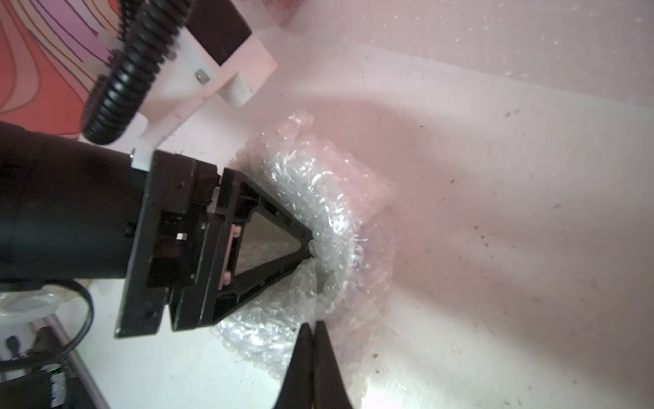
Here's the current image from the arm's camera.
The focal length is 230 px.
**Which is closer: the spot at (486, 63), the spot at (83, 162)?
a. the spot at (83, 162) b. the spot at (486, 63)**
a

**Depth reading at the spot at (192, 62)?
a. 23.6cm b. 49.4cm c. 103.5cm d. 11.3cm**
d

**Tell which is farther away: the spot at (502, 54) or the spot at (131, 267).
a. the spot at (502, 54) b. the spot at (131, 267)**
a

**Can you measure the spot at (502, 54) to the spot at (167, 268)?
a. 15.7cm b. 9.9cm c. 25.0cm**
c

